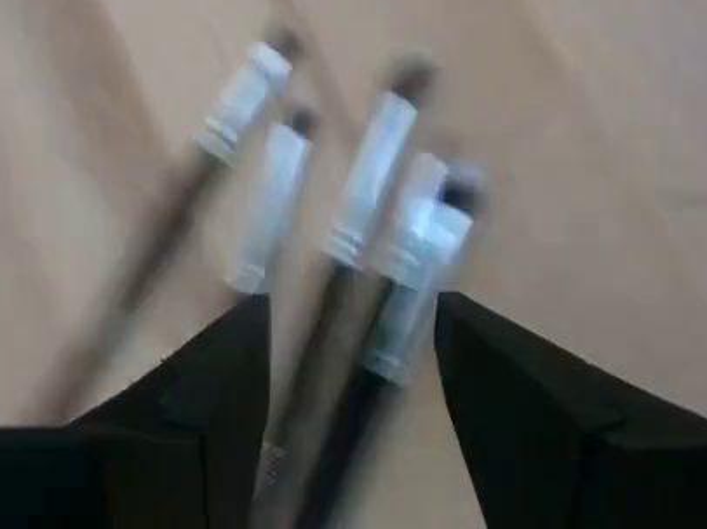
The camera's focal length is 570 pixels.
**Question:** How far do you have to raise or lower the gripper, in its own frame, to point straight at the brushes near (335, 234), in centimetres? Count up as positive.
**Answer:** 0.6

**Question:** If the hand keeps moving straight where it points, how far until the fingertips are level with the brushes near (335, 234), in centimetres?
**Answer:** 2.6

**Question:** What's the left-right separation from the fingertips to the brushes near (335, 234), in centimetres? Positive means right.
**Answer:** -0.1

